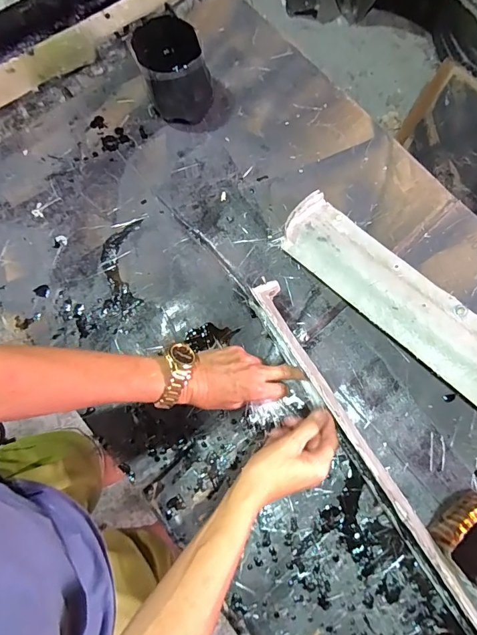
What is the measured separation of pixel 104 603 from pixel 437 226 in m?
0.695

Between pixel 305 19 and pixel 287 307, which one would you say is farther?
pixel 305 19

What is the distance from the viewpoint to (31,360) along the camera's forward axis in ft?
1.289

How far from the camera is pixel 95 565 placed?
1.780 ft

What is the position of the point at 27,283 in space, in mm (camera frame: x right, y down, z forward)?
(-308, -53, 639)

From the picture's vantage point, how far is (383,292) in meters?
0.558

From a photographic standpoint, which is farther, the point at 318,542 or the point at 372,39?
the point at 372,39

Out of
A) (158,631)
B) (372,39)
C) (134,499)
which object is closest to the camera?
(158,631)

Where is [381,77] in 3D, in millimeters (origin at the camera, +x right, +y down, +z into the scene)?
(550, -919, 1439)

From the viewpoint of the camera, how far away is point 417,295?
0.555 m

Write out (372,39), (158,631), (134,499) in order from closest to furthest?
1. (158,631)
2. (134,499)
3. (372,39)

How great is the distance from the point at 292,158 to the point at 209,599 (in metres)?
0.597

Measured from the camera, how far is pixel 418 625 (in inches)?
19.84

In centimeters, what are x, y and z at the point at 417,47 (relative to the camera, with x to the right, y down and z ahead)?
(70.3, -105.7, 145.0)

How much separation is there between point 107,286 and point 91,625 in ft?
1.389

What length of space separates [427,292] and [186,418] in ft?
1.278

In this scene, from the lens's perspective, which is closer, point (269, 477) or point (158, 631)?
point (158, 631)

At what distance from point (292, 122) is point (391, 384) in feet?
1.505

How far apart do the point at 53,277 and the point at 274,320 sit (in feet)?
1.189

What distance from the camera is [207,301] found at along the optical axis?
618 millimetres

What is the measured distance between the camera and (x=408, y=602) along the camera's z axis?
51.2 cm

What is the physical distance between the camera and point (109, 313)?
0.624m

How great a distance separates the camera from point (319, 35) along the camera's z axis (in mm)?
1495
